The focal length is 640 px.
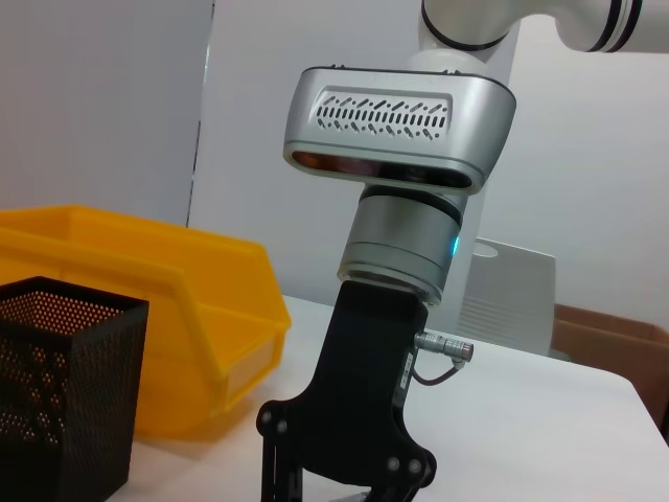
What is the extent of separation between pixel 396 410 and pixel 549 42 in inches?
98.41

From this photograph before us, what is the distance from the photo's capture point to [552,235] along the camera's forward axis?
8.692 feet

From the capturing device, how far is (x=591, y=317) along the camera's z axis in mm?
2661

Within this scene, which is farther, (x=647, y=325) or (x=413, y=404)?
(x=647, y=325)

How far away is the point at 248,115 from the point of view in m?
0.875

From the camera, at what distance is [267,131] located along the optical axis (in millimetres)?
875

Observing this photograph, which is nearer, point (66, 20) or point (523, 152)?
point (66, 20)

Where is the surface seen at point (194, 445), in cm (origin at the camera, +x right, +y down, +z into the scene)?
(-8.9, 12.9, 43.0)

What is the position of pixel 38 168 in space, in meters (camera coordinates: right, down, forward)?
(-0.270, -0.079, 0.599)

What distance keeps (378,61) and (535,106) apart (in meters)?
1.883

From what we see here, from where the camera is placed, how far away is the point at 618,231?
260.8cm

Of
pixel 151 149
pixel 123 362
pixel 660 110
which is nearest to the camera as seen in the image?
pixel 123 362

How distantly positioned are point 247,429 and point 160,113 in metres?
0.464

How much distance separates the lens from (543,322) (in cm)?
172.2

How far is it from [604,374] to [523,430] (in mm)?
247

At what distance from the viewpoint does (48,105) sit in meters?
0.595

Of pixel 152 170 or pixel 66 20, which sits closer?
pixel 66 20

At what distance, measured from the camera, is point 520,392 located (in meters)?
0.635

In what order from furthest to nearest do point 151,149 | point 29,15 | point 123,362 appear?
point 151,149 → point 29,15 → point 123,362

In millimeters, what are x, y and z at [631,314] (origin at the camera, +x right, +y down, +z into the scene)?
(1255, 250, 2654)

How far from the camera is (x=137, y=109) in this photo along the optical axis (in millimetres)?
738

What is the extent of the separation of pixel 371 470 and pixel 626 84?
255.6 cm

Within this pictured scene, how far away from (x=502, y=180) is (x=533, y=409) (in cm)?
212.7
